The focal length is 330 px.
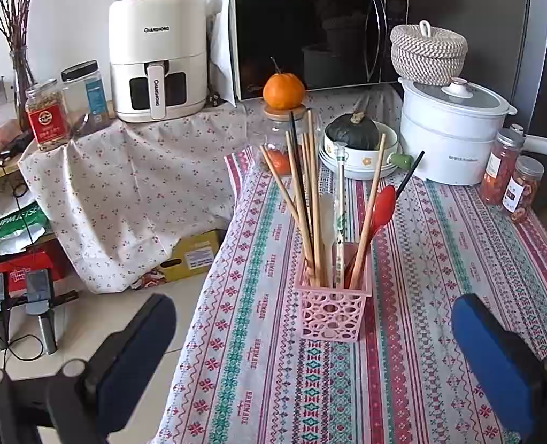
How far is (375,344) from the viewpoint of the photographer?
35.9cm

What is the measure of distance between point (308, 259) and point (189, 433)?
228 mm

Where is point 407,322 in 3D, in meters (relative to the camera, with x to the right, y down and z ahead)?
(0.165, 0.130, 0.376)

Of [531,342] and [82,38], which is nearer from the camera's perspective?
[531,342]

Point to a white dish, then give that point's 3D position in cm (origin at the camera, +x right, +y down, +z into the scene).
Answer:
(359, 165), at (15.9, -10.4, 59.2)

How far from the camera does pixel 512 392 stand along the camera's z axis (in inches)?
2.42

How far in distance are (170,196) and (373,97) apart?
59.3 centimetres

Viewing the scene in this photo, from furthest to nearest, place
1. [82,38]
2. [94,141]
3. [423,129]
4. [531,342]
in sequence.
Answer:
[82,38], [94,141], [423,129], [531,342]

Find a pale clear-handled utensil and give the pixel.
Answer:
(340, 211)

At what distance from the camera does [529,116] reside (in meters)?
0.59

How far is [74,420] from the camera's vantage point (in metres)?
0.06

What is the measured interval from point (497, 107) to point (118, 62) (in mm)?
780

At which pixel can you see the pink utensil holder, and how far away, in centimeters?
(333,310), 33.3 centimeters

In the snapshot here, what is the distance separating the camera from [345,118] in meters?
0.61

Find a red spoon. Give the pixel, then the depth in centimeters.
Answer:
(375,216), 32.9 centimeters

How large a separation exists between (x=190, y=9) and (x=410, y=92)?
491mm

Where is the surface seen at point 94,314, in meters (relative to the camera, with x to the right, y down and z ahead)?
(-0.489, 0.252, 0.775)

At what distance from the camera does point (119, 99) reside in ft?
2.14

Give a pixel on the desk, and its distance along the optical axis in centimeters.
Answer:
(423, 403), 28.8 centimeters

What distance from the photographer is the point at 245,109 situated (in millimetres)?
737

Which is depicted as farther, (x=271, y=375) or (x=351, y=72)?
(x=351, y=72)

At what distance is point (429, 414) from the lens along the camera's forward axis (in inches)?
10.90
